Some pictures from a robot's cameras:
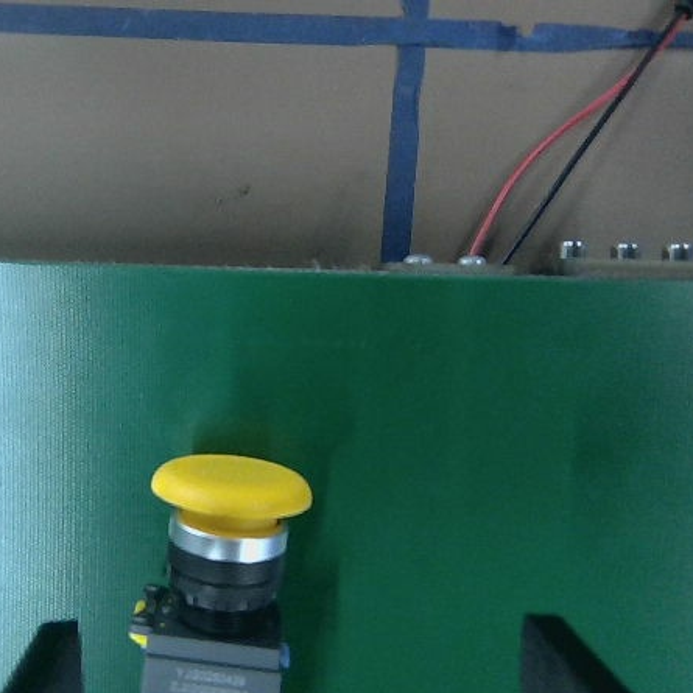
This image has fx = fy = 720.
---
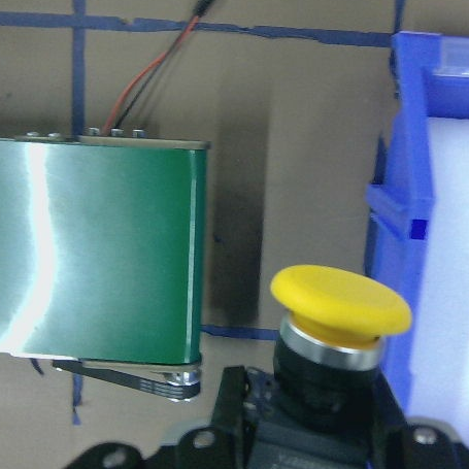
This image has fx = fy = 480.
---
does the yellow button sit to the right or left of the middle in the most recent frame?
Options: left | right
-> right
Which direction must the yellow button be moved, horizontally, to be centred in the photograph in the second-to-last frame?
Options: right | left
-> right
